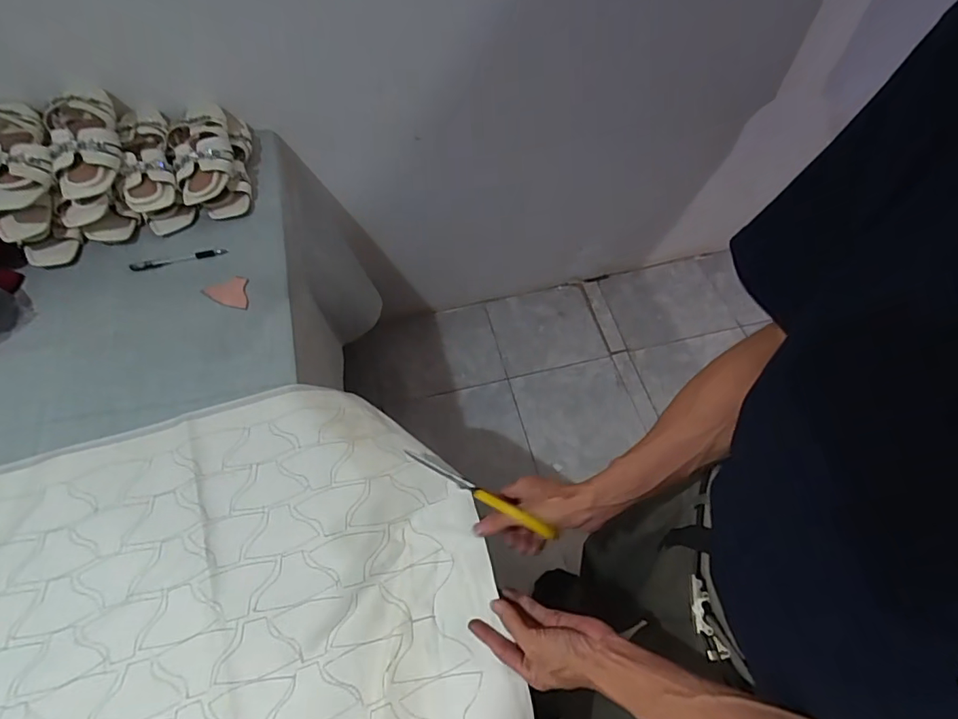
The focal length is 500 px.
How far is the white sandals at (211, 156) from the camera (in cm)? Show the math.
Endpoints: (213, 105), (214, 219)
True size ≈ 20.8 cm
Size in the image = √((214 − 213)² + (219 − 105)²) = 114 px
Distance = focal length × true size / size in the image = 500 × 20.8 / 114 = 91.2 cm
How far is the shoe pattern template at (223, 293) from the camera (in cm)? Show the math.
Endpoints: (202, 292), (247, 292)
True size ≈ 7.2 cm
Size in the image = 247 − 202 = 45 px
Distance = focal length × true size / size in the image = 500 × 7.2 / 45 = 80.0 cm
